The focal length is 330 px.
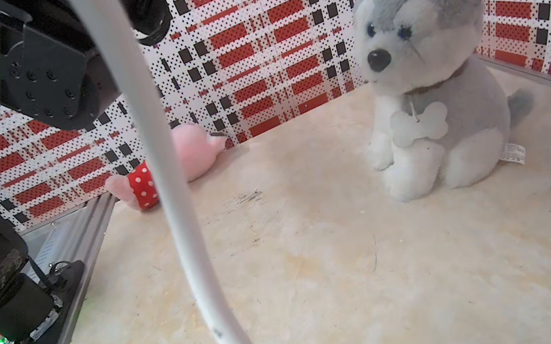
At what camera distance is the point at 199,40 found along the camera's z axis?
637 mm

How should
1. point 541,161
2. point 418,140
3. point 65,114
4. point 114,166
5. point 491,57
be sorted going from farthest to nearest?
point 114,166, point 491,57, point 541,161, point 418,140, point 65,114

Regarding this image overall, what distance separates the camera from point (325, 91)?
0.73m

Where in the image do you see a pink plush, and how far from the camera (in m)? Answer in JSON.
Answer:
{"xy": [188, 151], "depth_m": 0.577}

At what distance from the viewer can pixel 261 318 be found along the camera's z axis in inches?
12.86

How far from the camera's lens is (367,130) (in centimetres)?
53.3

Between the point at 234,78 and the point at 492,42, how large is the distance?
19.09 inches

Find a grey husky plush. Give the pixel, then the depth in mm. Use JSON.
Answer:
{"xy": [428, 69], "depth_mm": 290}

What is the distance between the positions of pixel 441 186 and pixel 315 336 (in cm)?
21.9

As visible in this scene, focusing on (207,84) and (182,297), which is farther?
(207,84)

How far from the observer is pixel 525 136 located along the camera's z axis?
0.39m

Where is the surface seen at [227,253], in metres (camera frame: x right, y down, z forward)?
(-0.060, 0.100, 0.425)

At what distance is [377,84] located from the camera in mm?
307

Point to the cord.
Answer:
(178, 201)

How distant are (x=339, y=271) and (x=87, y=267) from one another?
404 millimetres

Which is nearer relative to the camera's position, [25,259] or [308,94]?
[25,259]

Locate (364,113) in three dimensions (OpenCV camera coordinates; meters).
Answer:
(0.160, -0.095, 0.586)

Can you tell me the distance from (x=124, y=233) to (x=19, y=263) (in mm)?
174

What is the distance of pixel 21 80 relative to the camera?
0.723ft

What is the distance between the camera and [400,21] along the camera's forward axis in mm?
281
